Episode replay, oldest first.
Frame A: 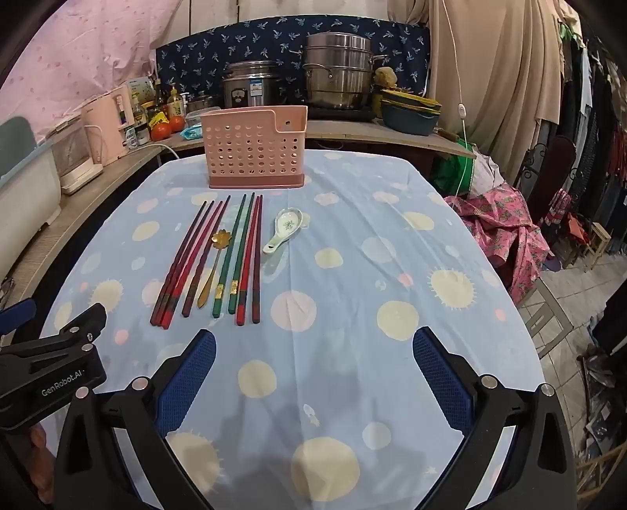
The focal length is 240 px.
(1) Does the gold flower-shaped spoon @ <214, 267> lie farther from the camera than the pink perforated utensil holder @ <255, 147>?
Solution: no
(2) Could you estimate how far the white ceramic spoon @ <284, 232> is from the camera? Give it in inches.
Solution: About 12.7 inches.
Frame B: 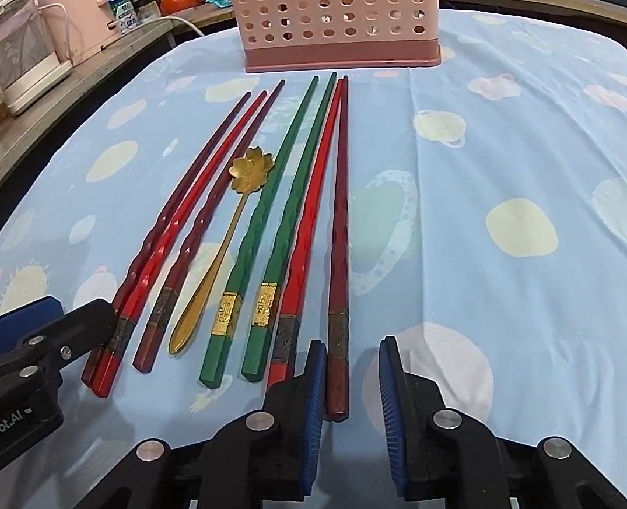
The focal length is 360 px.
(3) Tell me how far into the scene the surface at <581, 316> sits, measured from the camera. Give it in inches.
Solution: It's 4.3 inches away.
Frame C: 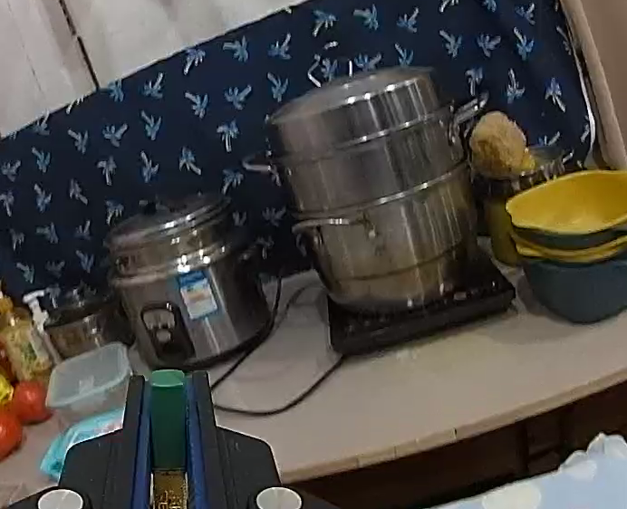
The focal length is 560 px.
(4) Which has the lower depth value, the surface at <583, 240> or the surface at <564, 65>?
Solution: the surface at <583, 240>
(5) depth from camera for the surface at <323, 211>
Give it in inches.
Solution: Maybe 30.7 inches.
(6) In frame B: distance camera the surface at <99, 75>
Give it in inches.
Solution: Looks like 15.7 inches.
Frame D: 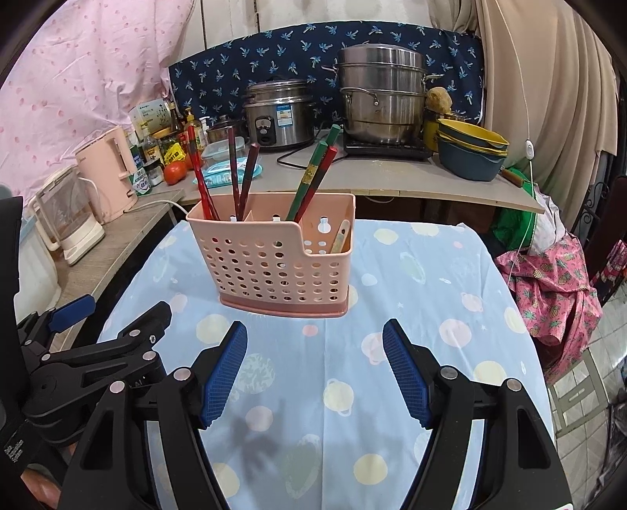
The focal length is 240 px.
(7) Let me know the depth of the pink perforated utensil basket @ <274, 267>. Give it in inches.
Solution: It's about 10.4 inches away.
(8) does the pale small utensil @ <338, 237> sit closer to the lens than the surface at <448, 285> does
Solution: yes
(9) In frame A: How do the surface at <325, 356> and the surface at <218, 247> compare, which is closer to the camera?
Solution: That's the surface at <325, 356>.
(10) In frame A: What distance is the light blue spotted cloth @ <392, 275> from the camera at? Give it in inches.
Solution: The light blue spotted cloth @ <392, 275> sits about 10.9 inches away.
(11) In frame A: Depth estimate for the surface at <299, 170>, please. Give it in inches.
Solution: The depth is 16.2 inches.
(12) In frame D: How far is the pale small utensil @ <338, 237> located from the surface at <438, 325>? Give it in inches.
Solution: Somewhere around 6.9 inches.
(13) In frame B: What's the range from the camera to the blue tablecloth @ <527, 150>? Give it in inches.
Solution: Around 6.8 inches.
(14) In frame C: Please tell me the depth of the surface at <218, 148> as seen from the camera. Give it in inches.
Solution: Roughly 42.9 inches from the viewpoint.
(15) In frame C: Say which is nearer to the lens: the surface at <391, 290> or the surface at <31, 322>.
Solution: Going with the surface at <391, 290>.
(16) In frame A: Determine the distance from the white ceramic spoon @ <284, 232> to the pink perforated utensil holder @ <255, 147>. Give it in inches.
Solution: About 6.8 inches.
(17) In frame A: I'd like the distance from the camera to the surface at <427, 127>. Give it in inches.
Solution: Approximately 28.2 inches.
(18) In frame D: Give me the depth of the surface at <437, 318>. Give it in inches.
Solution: I'd estimate 11.7 inches.
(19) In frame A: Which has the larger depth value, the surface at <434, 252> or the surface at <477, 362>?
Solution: The surface at <434, 252> is deeper.
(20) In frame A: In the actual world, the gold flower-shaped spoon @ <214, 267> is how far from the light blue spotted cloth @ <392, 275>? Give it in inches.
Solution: Best guess: 8.4 inches.
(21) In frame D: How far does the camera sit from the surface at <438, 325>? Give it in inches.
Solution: 11.3 inches or so.
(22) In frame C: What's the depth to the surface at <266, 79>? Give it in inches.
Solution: Close to 41.4 inches.
